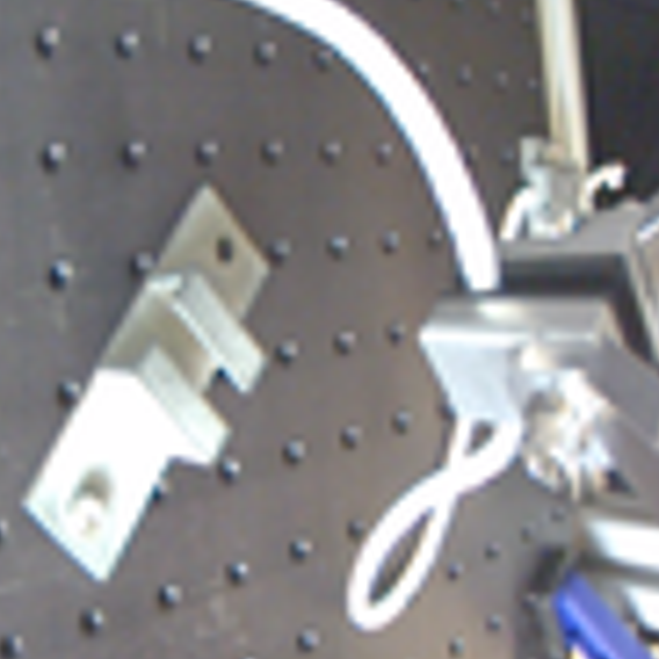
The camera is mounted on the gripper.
**How far is it from point (278, 39) over to the fixture located at (148, 387)?
1: 0.050 m
2: 0.106 m**
2: 0.106 m

**What's the straight distance from point (162, 141) over to point (90, 525)?
1: 0.041 m
2: 0.085 m**
2: 0.085 m

**What's the camera depth reading for the fixture located at (148, 387)?
1: 0.187 m
2: 0.086 m
3: 0.040 m
4: 0.405 m**
1: 0.187 m

**Between point (278, 39) and point (105, 423), which is further from where the shot was taken?
1: point (105, 423)
2: point (278, 39)**
2: point (278, 39)

**Point (3, 525) and point (199, 481): which is further from the camera?
1: point (199, 481)
2: point (3, 525)**
1: point (199, 481)

**Is point (416, 532) less than 0.57 m away from where the picture was taken?
1: Yes
2: No**
1: Yes

**Is the gap between the camera and point (162, 141) smaller than 0.16 m?
1: Yes
2: No**
2: No

**Estimate how far from the lens point (90, 525) is.
1: 0.121 m
2: 0.200 m**
2: 0.200 m

